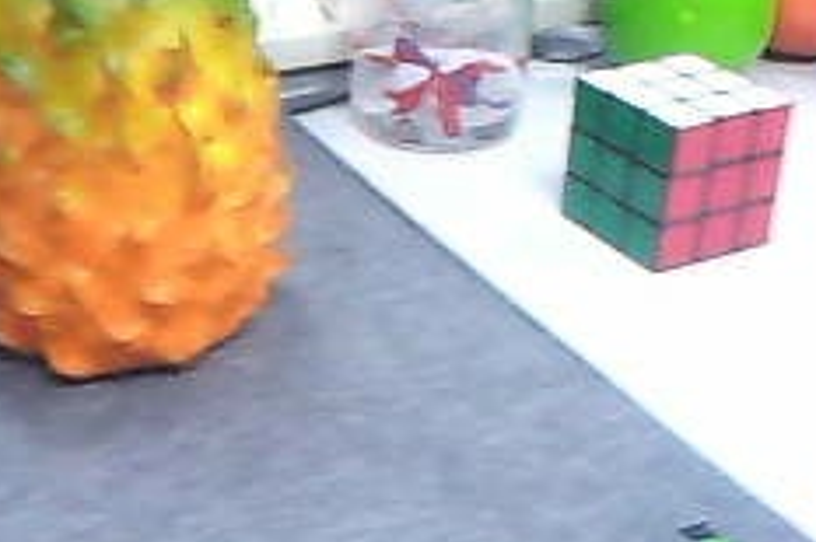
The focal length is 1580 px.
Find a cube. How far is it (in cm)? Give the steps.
Pixel: (681, 141)
Edge pixels: (568, 148), (780, 176)
Span in the image = √((780 − 568)² + (176 − 148)²) = 214 px
Actual span ≈ 7.6 cm
Depth = focal length × actual span ÷ span in the image = 1580 × 7.6 ÷ 214 = 56.1 cm
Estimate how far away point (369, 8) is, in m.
0.64
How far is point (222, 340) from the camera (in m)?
0.46
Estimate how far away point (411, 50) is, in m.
0.64
